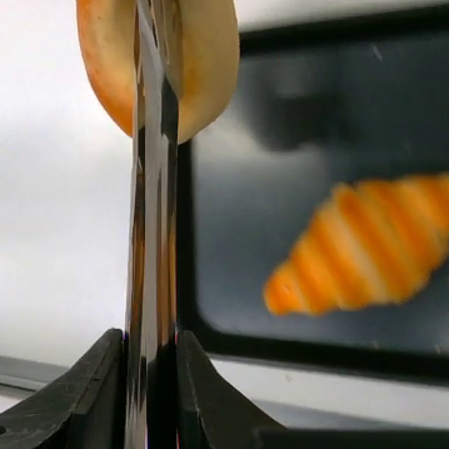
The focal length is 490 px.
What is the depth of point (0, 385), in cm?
53.5
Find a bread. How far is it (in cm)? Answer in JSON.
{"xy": [105, 3], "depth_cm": 19.8}
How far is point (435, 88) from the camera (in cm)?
30.7
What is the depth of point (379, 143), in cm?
32.8
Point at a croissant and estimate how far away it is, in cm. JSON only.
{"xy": [370, 249], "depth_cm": 30.6}
